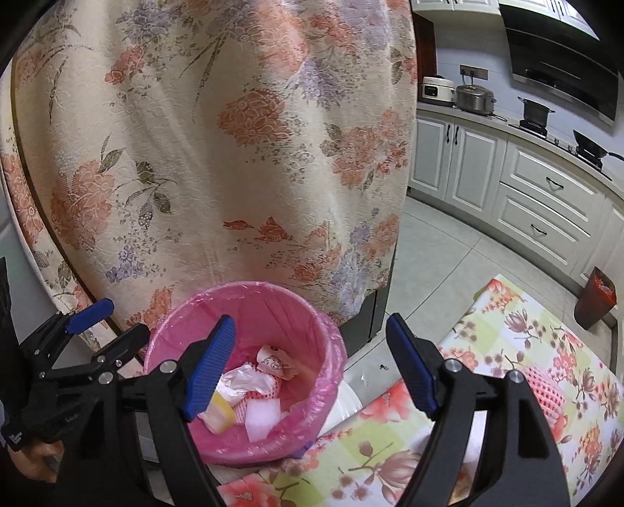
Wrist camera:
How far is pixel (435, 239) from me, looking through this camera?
approx. 140.5 cm

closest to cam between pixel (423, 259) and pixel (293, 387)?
pixel (293, 387)

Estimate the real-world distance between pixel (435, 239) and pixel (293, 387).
approx. 137.2 cm

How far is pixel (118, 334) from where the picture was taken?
approx. 24.3 cm

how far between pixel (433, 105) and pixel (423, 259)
approx. 105.3 cm

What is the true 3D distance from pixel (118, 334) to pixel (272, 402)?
approx. 25.0 cm

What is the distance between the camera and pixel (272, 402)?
approx. 31.6 cm

